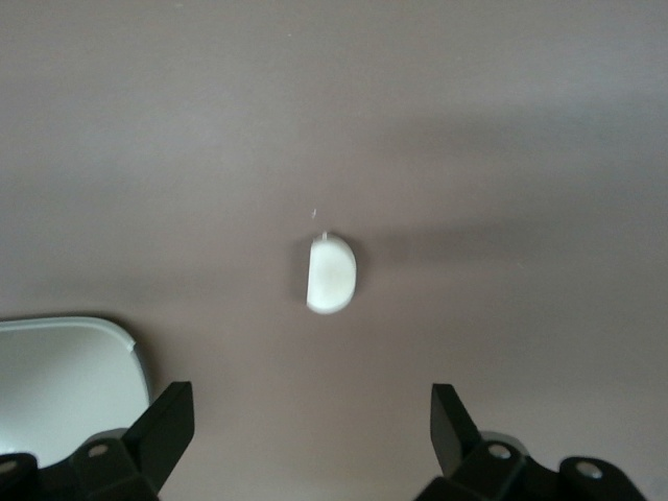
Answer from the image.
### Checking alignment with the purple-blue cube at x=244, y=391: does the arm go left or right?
I can't see the purple-blue cube here.

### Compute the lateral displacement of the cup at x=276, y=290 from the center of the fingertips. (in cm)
I can't see the cup here.

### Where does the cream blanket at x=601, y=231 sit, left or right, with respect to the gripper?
There isn't a cream blanket in this view.

